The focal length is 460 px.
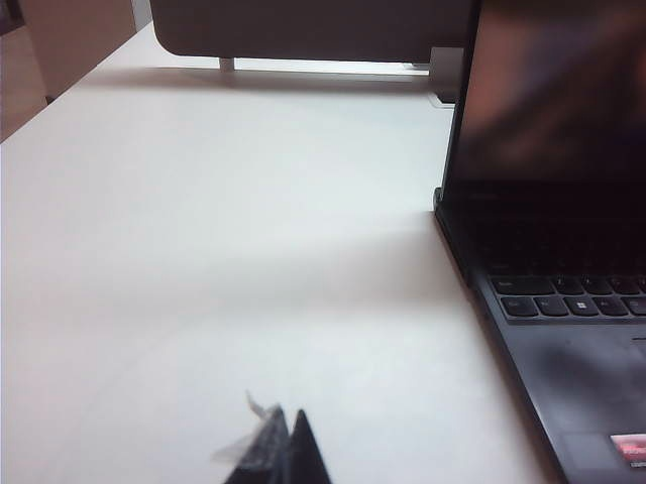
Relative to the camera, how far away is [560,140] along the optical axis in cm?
36.1

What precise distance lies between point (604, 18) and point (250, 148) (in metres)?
0.34

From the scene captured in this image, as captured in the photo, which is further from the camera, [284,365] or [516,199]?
[516,199]

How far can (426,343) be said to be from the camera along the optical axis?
282 millimetres

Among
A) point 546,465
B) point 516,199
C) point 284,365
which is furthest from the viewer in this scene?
point 516,199

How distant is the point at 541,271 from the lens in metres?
0.31

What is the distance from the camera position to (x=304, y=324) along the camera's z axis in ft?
0.96

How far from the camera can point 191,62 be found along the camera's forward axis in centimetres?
78.2

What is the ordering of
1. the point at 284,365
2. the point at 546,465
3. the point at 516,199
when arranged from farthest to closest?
the point at 516,199 > the point at 284,365 > the point at 546,465

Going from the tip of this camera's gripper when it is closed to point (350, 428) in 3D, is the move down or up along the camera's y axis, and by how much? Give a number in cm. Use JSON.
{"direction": "down", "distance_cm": 5.6}

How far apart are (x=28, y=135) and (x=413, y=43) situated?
53.7 cm

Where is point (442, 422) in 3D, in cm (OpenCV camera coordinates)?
(5.7, 9.3, 23.7)

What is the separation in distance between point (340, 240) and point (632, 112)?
0.24 meters

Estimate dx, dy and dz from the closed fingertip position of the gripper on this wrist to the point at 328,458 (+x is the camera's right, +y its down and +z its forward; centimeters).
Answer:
(0.8, 6.5, 12.6)

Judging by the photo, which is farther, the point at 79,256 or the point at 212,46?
the point at 212,46

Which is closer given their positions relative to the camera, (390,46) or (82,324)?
(82,324)

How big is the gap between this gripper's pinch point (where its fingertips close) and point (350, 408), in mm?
157

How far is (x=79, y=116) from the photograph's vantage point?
0.56m

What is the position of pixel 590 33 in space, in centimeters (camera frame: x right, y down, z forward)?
(18.2, -14.7, 32.2)

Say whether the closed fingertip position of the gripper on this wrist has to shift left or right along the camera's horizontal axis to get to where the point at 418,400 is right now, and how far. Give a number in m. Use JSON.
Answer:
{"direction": "right", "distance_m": 0.056}

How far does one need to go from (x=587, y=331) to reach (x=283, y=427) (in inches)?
7.22

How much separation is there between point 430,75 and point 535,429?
0.61 metres

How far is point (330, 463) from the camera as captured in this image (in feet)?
0.72

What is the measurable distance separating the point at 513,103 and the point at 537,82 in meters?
0.02

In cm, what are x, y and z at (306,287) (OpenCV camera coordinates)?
(-1.8, 3.1, 32.1)

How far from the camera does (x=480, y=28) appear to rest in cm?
31.8

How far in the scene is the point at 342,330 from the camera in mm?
289
